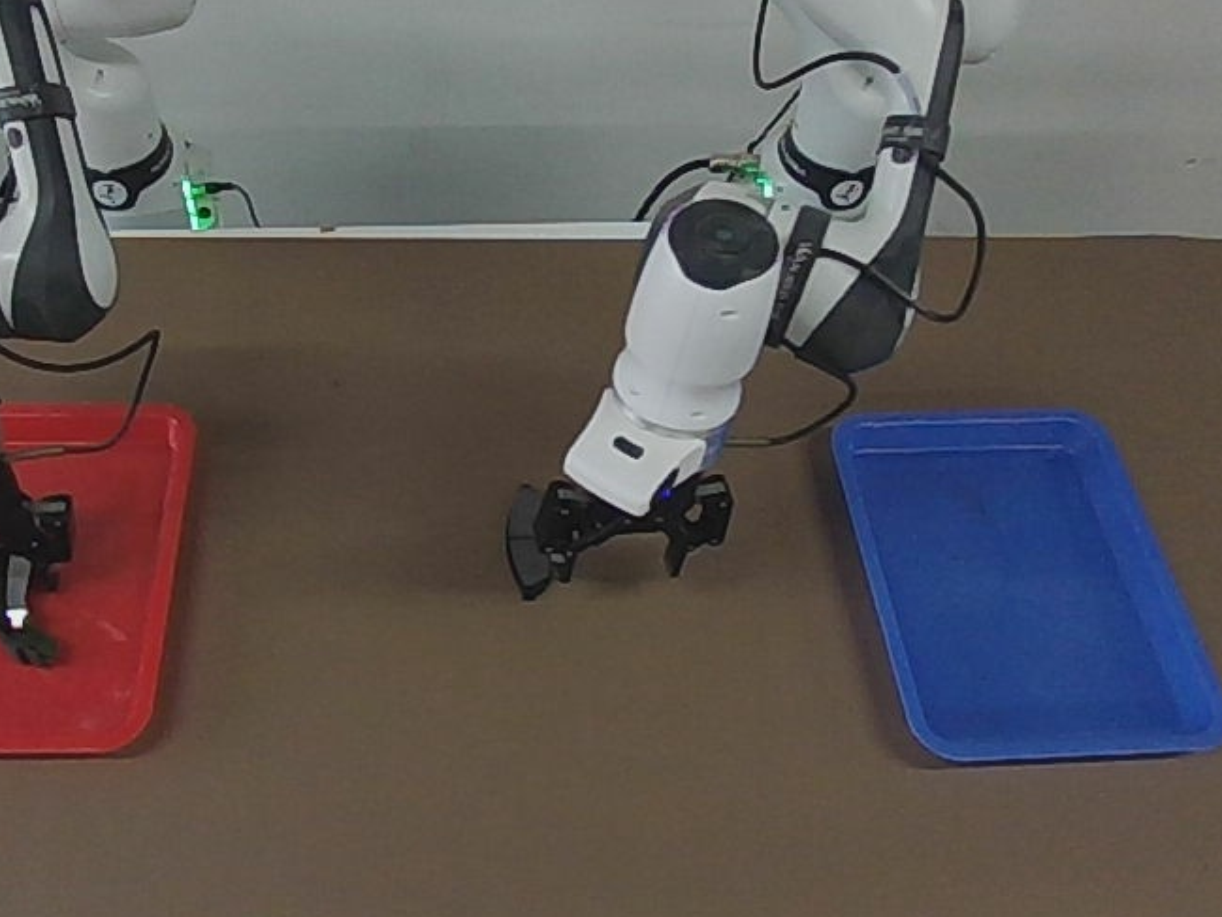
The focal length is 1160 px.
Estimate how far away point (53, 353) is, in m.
1.143
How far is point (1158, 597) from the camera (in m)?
0.986
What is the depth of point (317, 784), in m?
0.895
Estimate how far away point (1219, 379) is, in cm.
115.1
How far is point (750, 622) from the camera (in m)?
0.982
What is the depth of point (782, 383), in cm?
113.8
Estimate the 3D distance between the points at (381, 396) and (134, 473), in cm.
24.0
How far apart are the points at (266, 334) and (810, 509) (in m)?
0.553
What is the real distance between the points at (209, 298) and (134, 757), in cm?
48.8
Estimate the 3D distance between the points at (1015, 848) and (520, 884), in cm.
37.6
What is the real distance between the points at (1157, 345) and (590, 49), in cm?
95.9
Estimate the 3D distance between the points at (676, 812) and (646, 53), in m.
1.298
